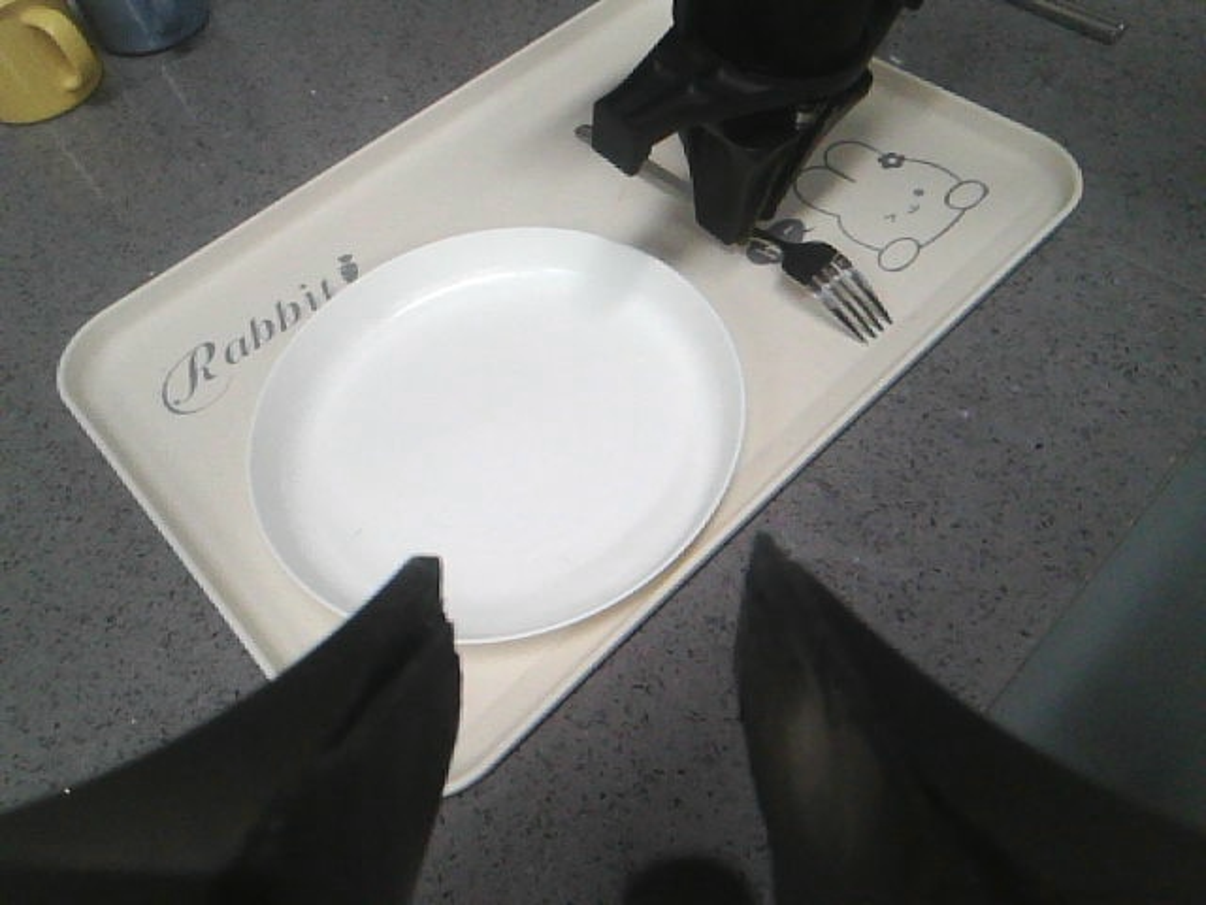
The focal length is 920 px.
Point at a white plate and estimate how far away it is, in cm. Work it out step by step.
Location: (513, 404)
Endpoints: (271, 374), (725, 488)
Size in pixels = sqrt((725 - 271)^2 + (488 - 374)^2) = 468 px
Real size: about 18.2 cm
Depth = focal length * real size / size in pixels = 920 * 18.2 / 468 = 35.8 cm
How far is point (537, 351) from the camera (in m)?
0.378
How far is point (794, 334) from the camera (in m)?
0.372
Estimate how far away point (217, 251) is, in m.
0.424
